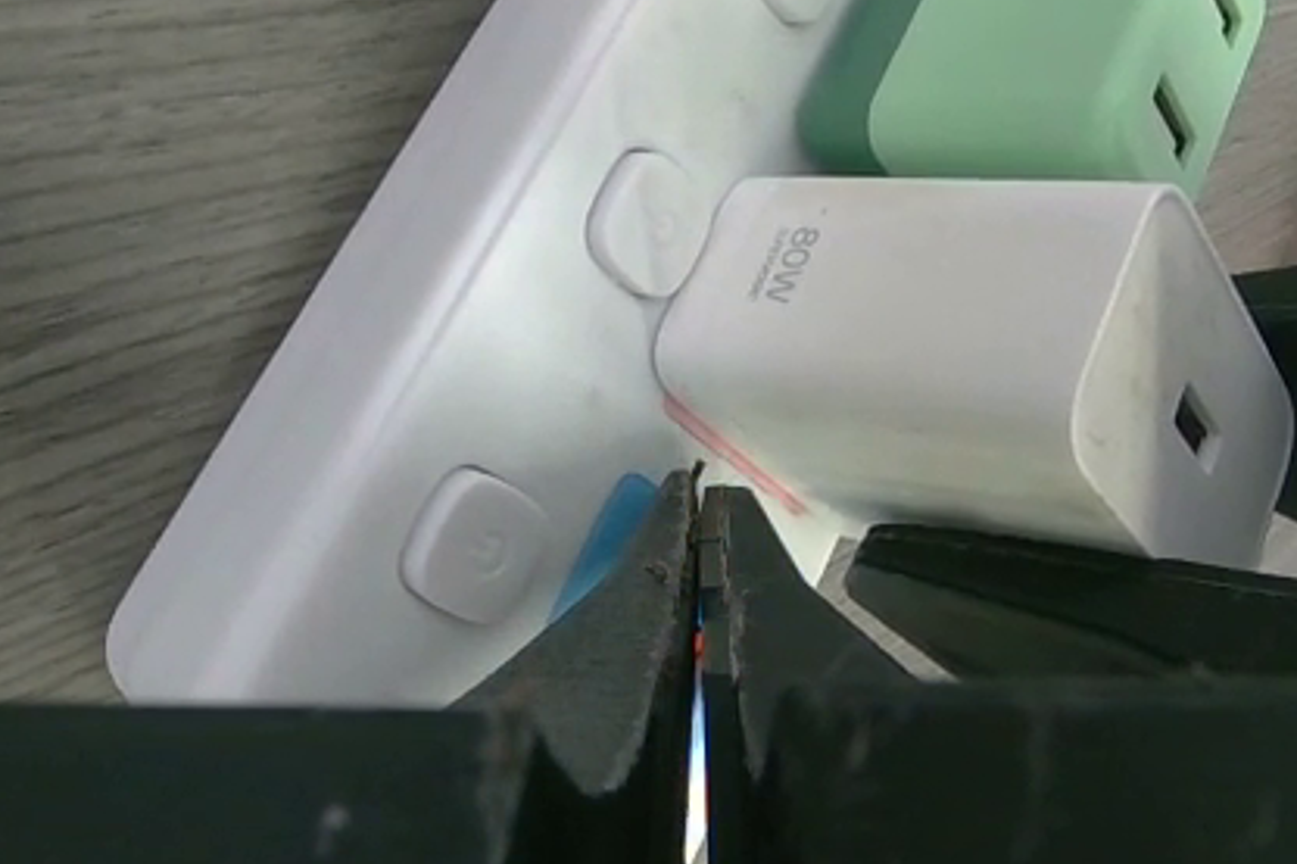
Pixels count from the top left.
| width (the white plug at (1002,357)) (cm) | 3.7 |
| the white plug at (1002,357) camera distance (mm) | 119 |
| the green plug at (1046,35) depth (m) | 0.142 |
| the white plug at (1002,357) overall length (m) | 0.072 |
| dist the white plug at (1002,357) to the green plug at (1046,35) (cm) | 4.5 |
